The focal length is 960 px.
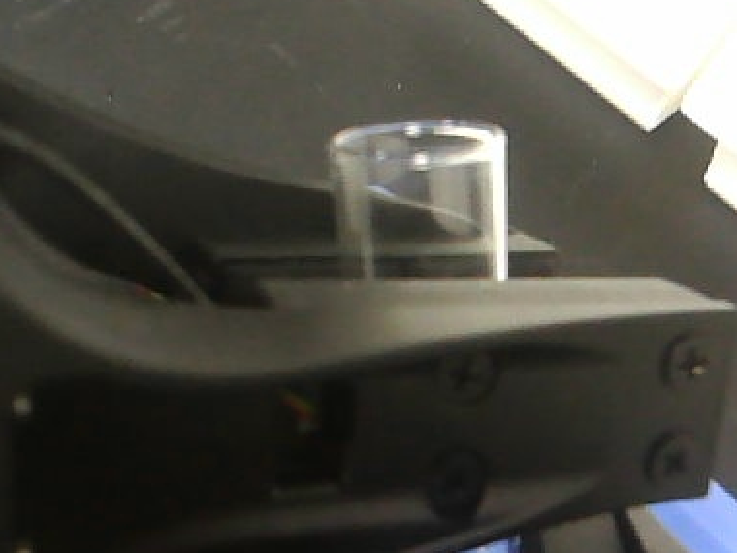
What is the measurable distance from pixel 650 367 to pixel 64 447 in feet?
0.17

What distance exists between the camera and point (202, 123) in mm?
423

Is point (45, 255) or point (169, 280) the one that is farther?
point (169, 280)

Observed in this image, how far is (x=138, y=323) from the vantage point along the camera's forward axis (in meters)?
0.07

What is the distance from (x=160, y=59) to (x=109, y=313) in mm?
389

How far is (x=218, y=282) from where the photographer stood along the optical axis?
0.11m

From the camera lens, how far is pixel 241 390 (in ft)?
0.24

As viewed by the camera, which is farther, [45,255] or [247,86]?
[247,86]

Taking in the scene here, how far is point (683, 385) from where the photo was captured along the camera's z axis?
0.291 feet

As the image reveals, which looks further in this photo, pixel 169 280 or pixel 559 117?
pixel 559 117

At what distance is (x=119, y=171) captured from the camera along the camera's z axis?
11.9 centimetres

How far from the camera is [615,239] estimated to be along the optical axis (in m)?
0.39

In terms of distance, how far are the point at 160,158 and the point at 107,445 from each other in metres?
0.06

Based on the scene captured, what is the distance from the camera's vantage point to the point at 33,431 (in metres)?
0.07

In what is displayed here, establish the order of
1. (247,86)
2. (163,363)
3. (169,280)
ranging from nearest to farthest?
(163,363) < (169,280) < (247,86)

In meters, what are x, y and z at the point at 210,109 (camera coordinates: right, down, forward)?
(-0.067, -0.072, 0.428)

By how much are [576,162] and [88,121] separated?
1.021ft

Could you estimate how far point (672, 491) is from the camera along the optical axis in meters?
0.09

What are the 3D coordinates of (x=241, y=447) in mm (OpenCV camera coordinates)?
(-10, 13, 76)

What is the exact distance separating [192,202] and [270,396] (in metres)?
0.05

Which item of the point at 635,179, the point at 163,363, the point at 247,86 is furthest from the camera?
the point at 247,86

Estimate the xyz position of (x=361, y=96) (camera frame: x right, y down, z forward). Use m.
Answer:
(-0.002, -0.080, 0.432)

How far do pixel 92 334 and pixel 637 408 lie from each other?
4.8cm
